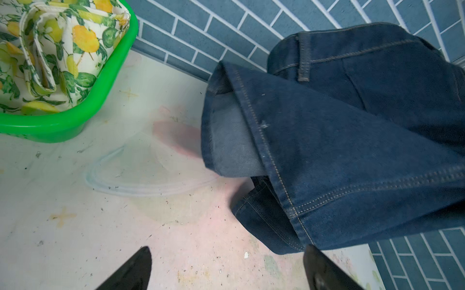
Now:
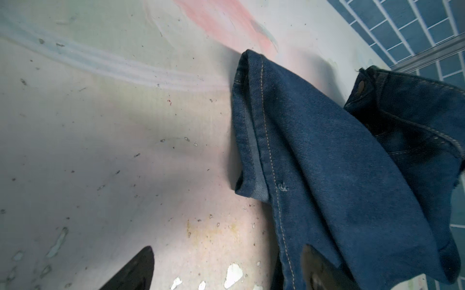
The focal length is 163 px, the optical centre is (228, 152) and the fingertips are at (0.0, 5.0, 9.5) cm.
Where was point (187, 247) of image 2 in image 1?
[178, 288]
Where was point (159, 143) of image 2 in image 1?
[161, 226]
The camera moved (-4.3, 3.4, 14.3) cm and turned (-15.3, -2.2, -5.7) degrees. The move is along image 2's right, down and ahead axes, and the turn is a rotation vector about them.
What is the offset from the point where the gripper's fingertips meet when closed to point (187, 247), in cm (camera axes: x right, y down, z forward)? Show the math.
Match in image 1: (178, 288)
Lens distortion: small, but non-square pixels can throw off triangulation
Depth ~ 13.6 cm
Right of the camera ~ -3.4 cm
Down from the camera ~ 7.5 cm
Offset = (right, down, depth) - fingertips = (-3.4, 7.5, 13.6) - (0.0, 5.0, 9.5) = (-3.4, 2.5, 4.1) cm
Would closing now pinch that exact spot? no
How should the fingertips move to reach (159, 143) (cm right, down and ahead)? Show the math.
Match in image 1: (161, 226)
Lens distortion: small, but non-square pixels can throw off triangulation
Depth ~ 13.6 cm
Right of the camera = (x - centre x) * depth / focal length = (159 - 228) * 13.6 / 163 = -5.8 cm
Down from the camera = (y - centre y) * depth / focal length = (143 - 152) * 13.6 / 163 = -0.8 cm
Offset = (right, down, depth) - fingertips = (-5.8, -0.8, 13.6) - (0.0, 5.0, 9.5) = (-5.8, -5.8, 4.1) cm
Would closing now pinch that exact spot? no
